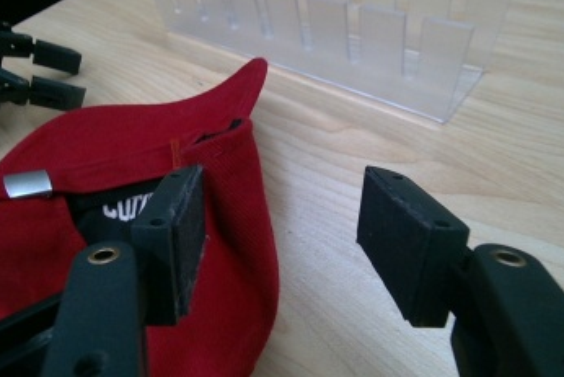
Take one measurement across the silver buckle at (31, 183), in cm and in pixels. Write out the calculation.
True size ≈ 2.9 cm
Edge pixels: (5, 186), (51, 182)
Size in the image = √((51 − 5)² + (186 − 182)²) = 46 px
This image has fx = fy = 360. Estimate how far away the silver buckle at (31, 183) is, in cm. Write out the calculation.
Depth = focal length × true size ÷ size in the image = 360 × 2.9 ÷ 46 = 22.7 cm
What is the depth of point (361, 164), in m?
0.225
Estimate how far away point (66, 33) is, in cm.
42.6
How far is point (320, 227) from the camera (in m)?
0.203
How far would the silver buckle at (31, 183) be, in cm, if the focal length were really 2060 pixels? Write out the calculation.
Depth = focal length × true size ÷ size in the image = 2060 × 2.9 ÷ 46 = 129.9 cm
